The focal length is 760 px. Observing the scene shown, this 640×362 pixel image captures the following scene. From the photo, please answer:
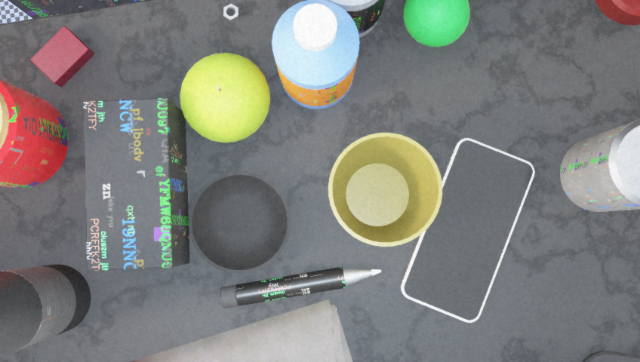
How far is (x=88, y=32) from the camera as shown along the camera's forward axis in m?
0.68

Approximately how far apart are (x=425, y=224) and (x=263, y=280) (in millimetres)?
158

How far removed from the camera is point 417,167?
0.62m

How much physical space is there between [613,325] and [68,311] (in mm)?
462

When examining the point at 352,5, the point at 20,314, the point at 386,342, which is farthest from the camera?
the point at 386,342

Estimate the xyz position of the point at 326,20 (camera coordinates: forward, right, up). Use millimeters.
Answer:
(521, 4, 111)

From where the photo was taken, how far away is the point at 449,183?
2.168ft

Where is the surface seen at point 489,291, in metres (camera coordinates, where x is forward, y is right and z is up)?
(0.656, 0.147, -0.096)

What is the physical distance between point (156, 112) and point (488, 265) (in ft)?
1.01

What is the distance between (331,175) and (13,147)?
0.779 feet

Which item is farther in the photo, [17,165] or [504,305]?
[504,305]

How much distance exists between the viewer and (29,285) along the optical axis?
544 mm

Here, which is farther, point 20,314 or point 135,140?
point 135,140

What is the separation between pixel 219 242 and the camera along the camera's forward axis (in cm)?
66.0

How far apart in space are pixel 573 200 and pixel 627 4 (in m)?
0.17

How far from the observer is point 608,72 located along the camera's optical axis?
67.5cm

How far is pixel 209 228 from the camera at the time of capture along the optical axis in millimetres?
659

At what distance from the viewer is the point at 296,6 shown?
56.5 centimetres

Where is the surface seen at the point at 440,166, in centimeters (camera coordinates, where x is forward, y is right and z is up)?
(67.0, 10.7, 1.3)

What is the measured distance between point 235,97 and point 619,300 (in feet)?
1.23

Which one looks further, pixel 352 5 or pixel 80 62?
pixel 80 62

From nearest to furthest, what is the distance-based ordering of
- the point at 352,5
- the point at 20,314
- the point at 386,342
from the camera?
1. the point at 20,314
2. the point at 352,5
3. the point at 386,342

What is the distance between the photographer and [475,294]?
65.4cm
